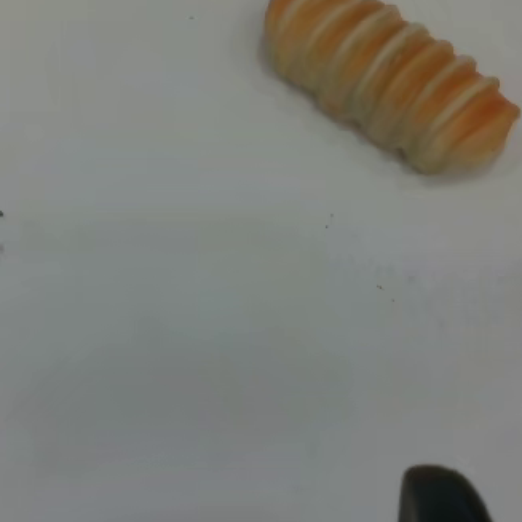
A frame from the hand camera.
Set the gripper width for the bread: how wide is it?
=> 6.1 centimeters
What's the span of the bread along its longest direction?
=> 14.6 centimeters
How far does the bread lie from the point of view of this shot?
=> 49.5 centimeters
